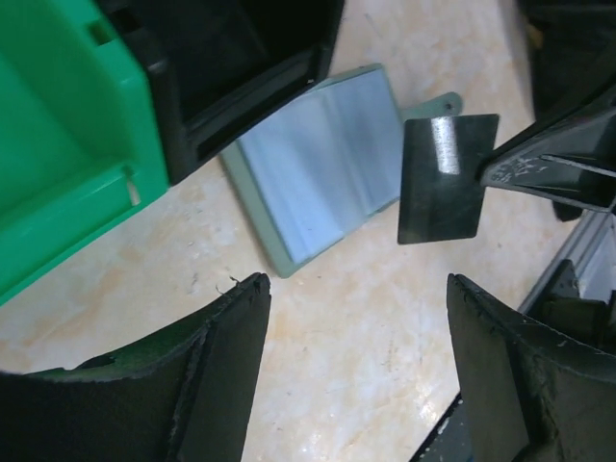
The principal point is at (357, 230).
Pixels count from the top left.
Find the displacement vector from the gripper fingertips to the credit card, in centimeters, with components along the camera axes, x right, y down, z forward. 5.3, -5.0, 9.1
